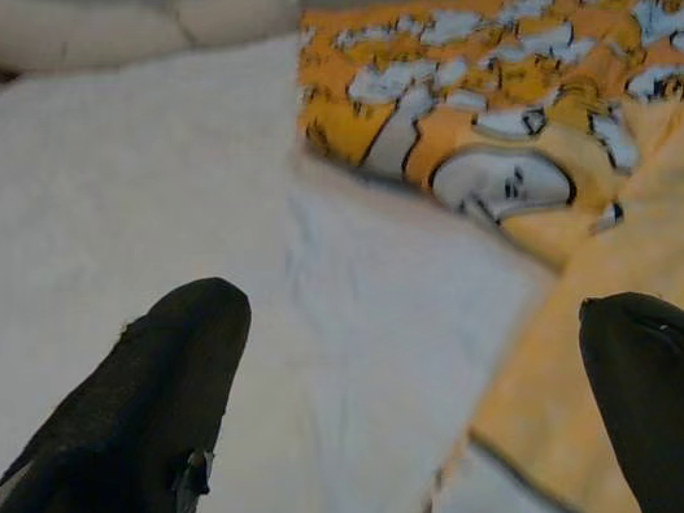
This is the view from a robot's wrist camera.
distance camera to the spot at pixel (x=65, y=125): 87 cm
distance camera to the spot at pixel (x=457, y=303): 40 cm
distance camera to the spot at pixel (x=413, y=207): 51 cm
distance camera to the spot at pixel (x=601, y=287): 33 cm
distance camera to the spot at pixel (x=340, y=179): 58 cm
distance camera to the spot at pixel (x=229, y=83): 90 cm
